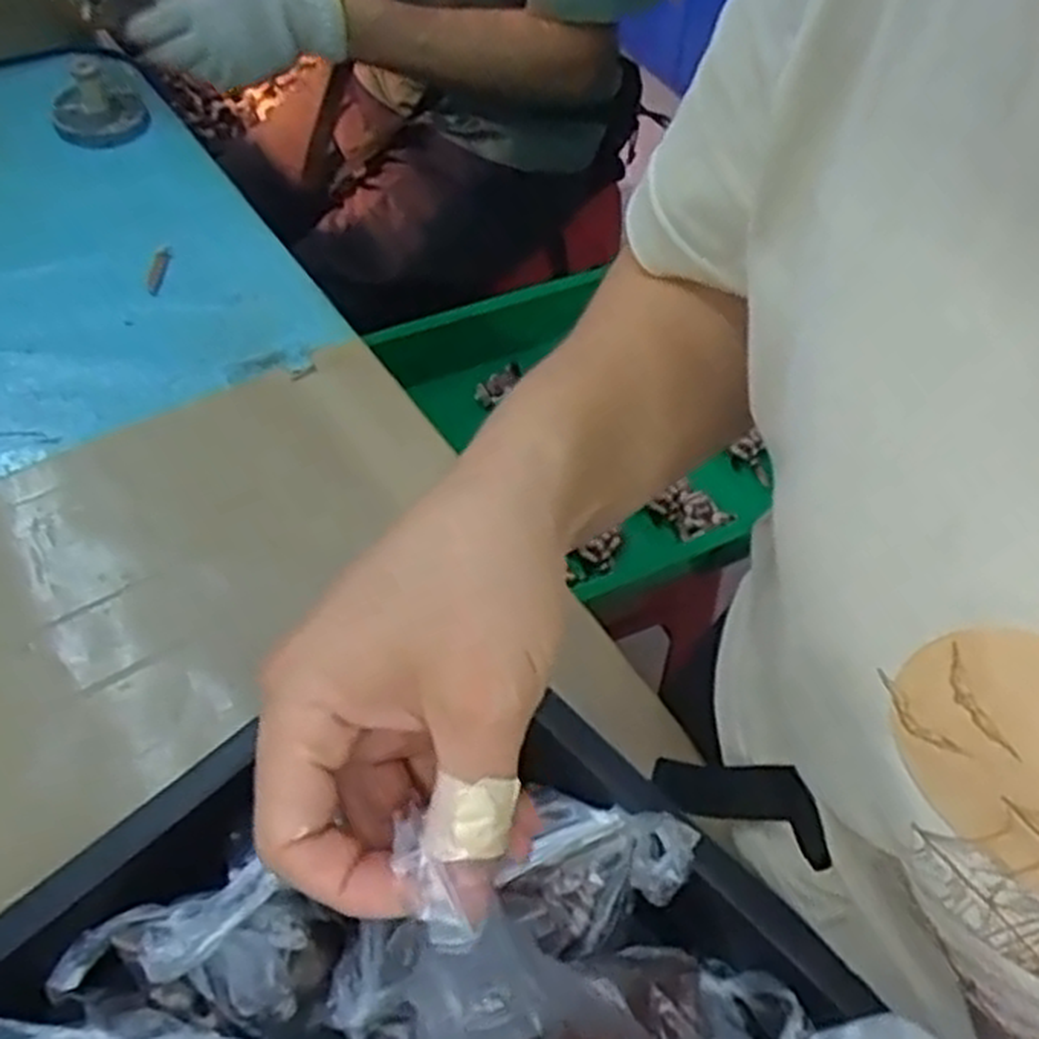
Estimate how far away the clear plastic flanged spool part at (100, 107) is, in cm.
83.2
